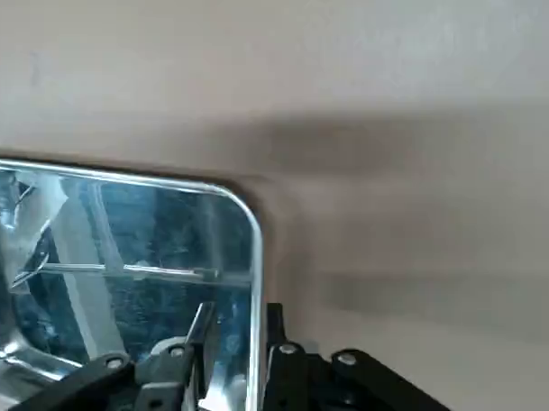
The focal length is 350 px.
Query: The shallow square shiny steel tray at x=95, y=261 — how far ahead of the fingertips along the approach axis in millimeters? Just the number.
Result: 80
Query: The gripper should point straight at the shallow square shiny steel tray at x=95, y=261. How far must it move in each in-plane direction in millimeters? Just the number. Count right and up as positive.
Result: (-104, 1)
